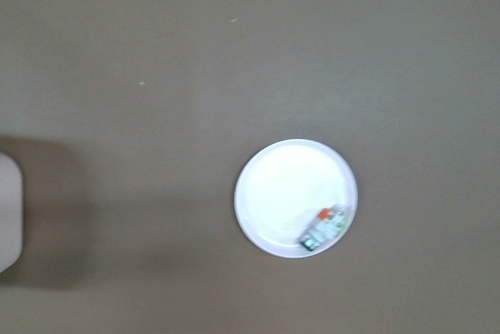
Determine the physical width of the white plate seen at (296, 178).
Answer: approx. 18.8 centimetres
